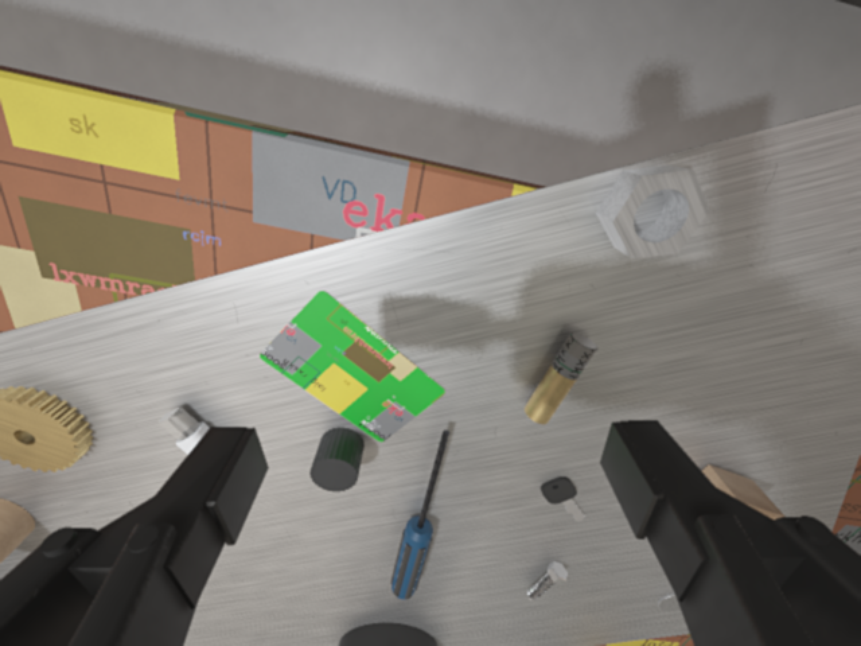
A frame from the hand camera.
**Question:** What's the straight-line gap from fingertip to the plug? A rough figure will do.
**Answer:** 176 mm

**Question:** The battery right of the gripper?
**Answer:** yes

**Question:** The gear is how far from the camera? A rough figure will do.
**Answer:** 207 mm

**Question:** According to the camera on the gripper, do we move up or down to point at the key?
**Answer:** down

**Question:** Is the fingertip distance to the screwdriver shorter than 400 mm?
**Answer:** yes

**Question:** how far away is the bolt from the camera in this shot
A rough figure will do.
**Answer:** 279 mm

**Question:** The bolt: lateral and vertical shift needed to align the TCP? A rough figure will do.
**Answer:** 86 mm to the right, 227 mm down

